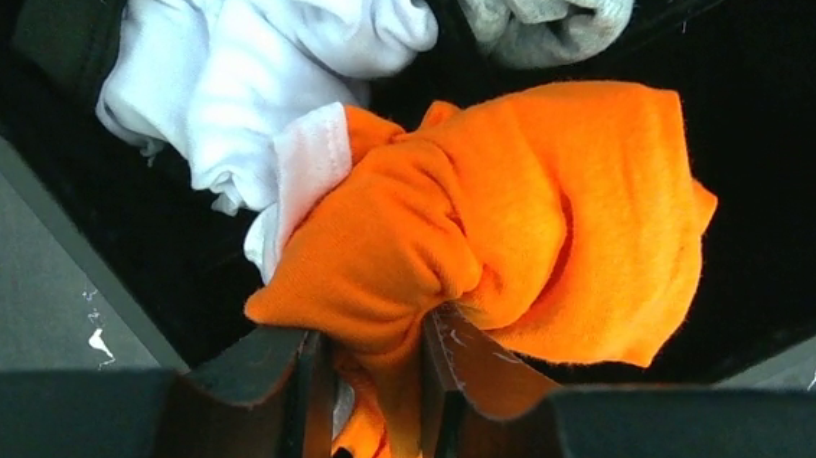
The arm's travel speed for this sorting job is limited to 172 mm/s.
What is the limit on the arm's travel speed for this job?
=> The arm's travel speed is limited to 172 mm/s.
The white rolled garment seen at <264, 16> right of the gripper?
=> no
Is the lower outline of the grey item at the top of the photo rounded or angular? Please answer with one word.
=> Rounded
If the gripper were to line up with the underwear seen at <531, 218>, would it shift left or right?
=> right
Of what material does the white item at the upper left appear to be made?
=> It appears to be made of soft fabric.
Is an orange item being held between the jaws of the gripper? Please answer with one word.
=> Yes
